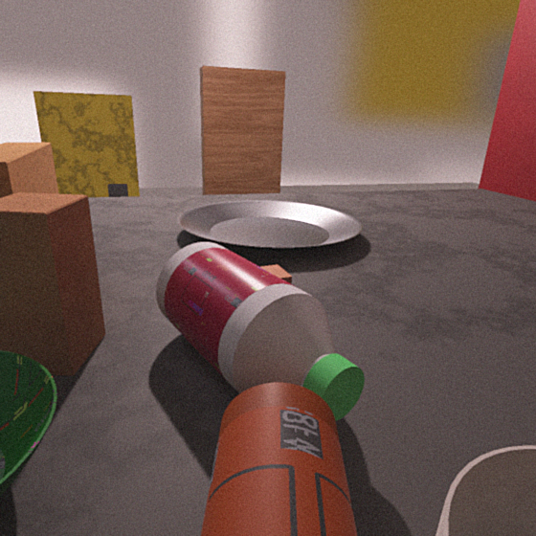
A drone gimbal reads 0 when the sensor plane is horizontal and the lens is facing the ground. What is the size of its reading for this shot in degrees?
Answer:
69°.
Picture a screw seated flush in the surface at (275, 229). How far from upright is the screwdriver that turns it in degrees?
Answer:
0°.
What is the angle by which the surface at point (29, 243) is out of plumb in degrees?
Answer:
0°.
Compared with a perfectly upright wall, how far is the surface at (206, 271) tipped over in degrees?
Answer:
61°.
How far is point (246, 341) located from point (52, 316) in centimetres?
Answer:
12.2 cm.
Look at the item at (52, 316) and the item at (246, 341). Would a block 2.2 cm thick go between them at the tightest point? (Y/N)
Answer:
Y.
